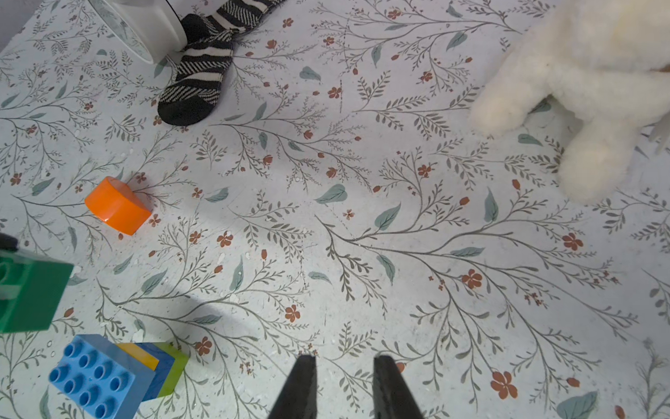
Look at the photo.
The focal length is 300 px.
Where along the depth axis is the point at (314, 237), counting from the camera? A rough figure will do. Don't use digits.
Thirty-one centimetres.
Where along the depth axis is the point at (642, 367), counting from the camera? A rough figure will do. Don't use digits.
Twenty-two centimetres.
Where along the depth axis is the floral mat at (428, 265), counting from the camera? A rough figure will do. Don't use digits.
Twenty-seven centimetres.
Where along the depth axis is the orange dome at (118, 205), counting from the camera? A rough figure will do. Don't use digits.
Thirty-three centimetres.
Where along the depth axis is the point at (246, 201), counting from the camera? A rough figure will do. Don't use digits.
Thirty-three centimetres.
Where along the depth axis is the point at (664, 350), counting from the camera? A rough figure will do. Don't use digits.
Twenty-two centimetres.
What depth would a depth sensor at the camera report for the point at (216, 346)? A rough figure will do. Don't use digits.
Twenty-nine centimetres.
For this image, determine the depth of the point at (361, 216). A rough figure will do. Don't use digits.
Thirty centimetres.
